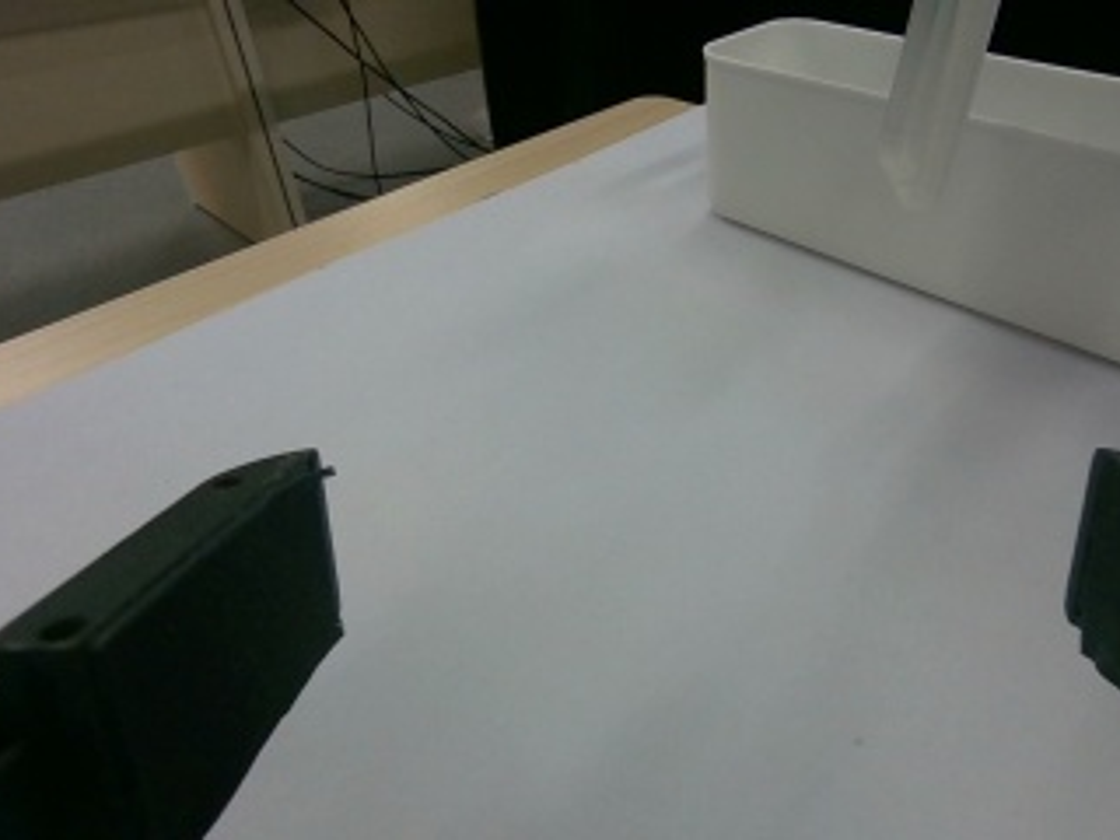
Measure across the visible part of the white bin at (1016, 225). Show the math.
True size ≈ 13.0 cm
Opposite edges: (948, 300), (1032, 63)
Size in pixels = sqrt((1032 - 948)^2 + (300 - 63)^2) = 251 px
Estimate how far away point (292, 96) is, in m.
1.55
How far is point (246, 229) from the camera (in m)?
1.80
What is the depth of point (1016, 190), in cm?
33.1
